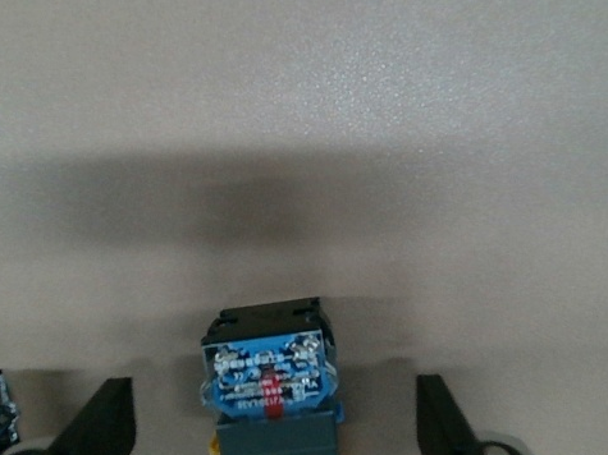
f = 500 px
### Am I right that point (x=310, y=385) is closer to the camera than point (x=392, y=416), or not? (Y/N)
Y

### How far does point (x=419, y=101) lie from the point of view of this shot (cm)? Answer in a sentence.
Looking through the camera, point (x=419, y=101) is about 15.1cm away.

### Please tell me the depth of point (x=248, y=168) as seen from the camera. (in cm) Answer in a sentence.
The estimated depth of point (x=248, y=168) from the camera is 15.5cm.

### Please give distance of point (x=312, y=177) from point (x=419, y=101). (in cm) Tell me briefly.
Straight-line distance, point (x=312, y=177) to point (x=419, y=101): 4.0cm.

### Depth of point (x=312, y=177) from the viewer (cm)? Answer in a sentence.
Point (x=312, y=177) is at a depth of 15.5cm.

